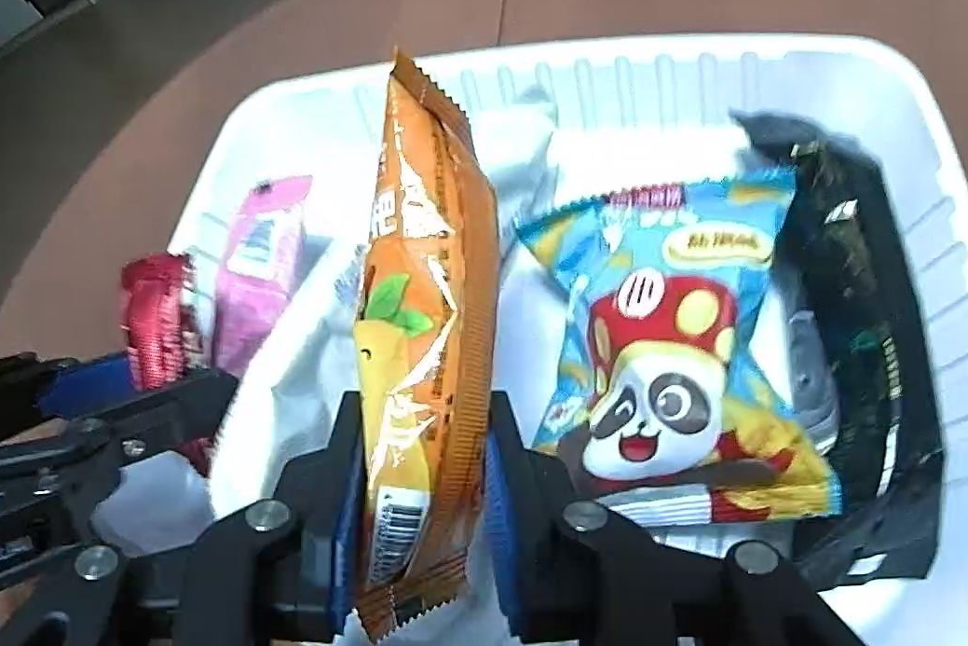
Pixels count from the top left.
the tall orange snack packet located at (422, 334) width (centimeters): 2.4
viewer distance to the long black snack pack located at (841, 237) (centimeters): 11.7
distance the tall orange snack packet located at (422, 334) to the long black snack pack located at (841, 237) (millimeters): 109
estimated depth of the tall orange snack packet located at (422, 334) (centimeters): 9.6
